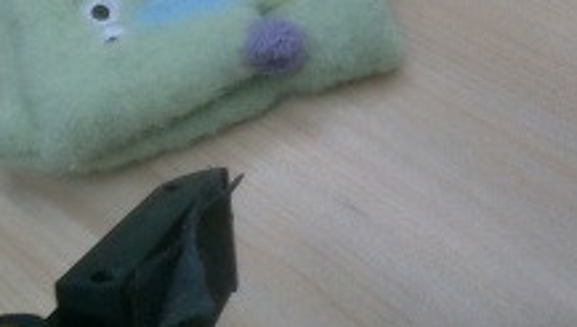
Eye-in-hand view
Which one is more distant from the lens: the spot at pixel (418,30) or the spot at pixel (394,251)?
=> The spot at pixel (418,30).
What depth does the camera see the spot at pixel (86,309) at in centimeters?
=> 6.7 cm.
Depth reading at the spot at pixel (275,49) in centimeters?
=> 15.2 cm.
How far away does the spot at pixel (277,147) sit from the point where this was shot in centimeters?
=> 15.5 cm.
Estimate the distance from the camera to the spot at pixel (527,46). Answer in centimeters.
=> 15.6 cm.
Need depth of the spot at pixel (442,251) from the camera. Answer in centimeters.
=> 13.2 cm.
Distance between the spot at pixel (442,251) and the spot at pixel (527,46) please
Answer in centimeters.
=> 6.7 cm.
